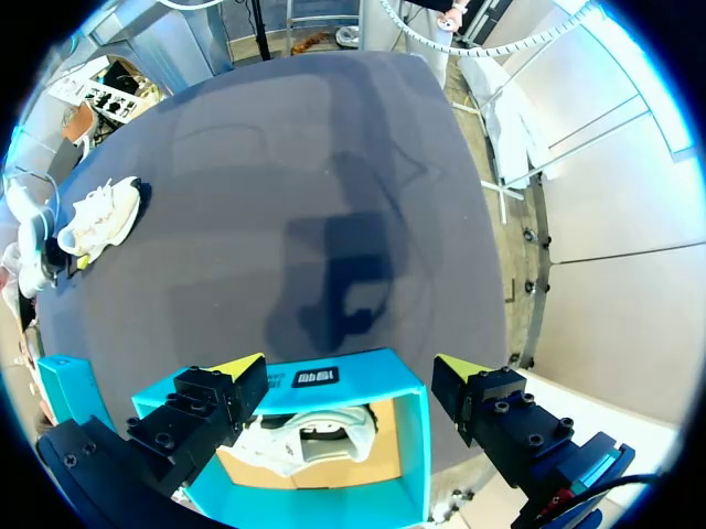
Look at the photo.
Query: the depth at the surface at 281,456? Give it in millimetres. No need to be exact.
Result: 213
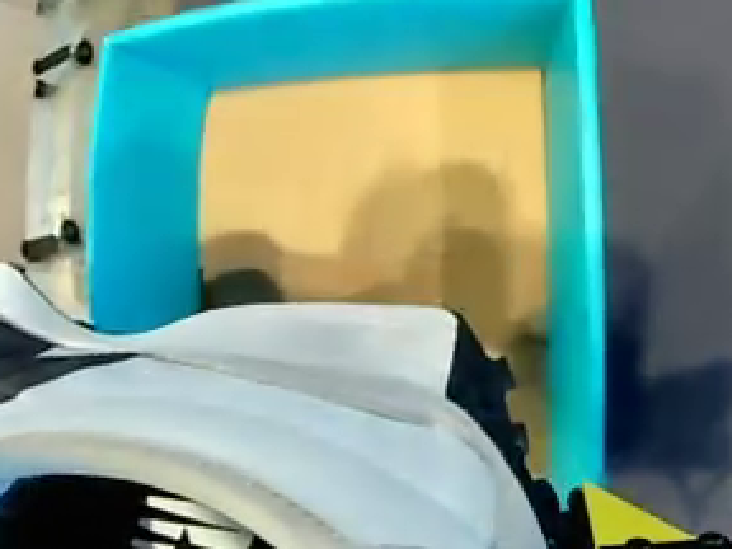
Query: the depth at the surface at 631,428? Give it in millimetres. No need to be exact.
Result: 376
